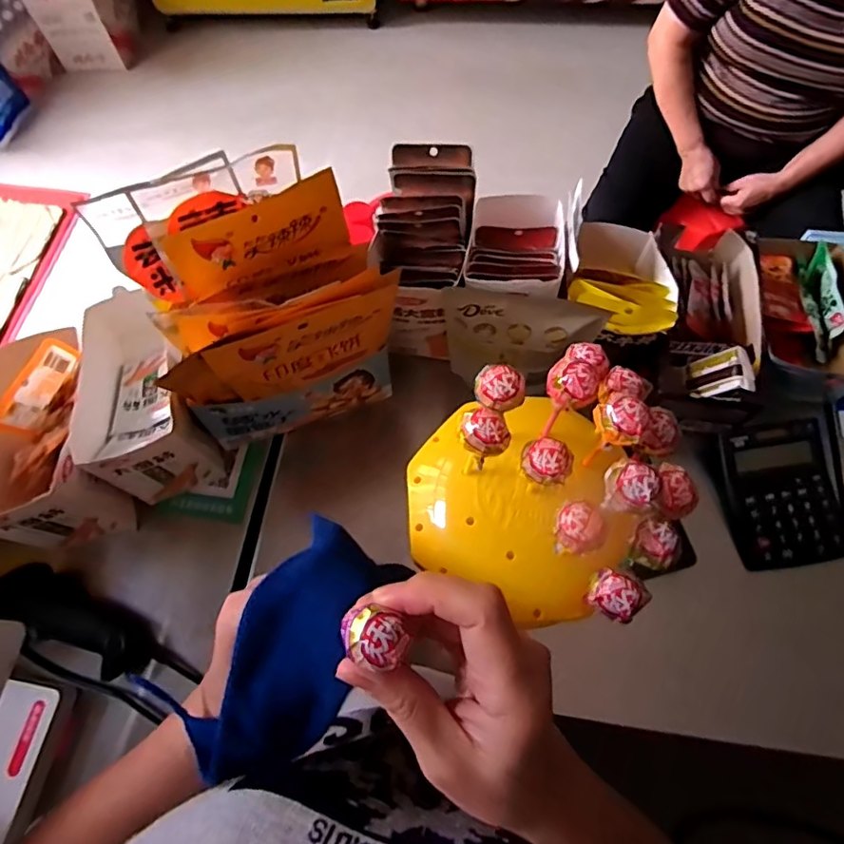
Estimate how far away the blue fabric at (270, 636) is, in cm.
25.6
